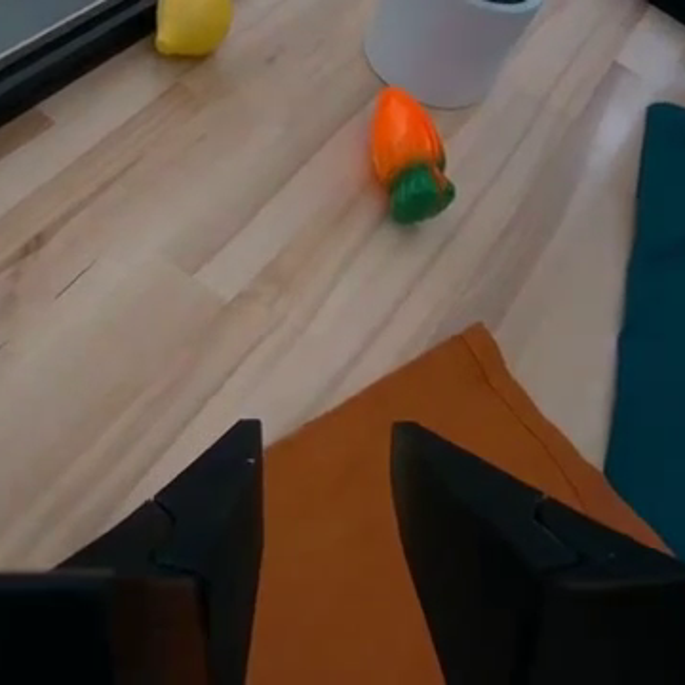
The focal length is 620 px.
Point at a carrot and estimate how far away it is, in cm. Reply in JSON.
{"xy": [406, 141], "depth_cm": 34.5}
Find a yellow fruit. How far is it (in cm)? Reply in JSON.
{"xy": [181, 37], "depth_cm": 36.1}
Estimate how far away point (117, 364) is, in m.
0.279
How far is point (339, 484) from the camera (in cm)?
27.1
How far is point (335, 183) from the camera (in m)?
0.362
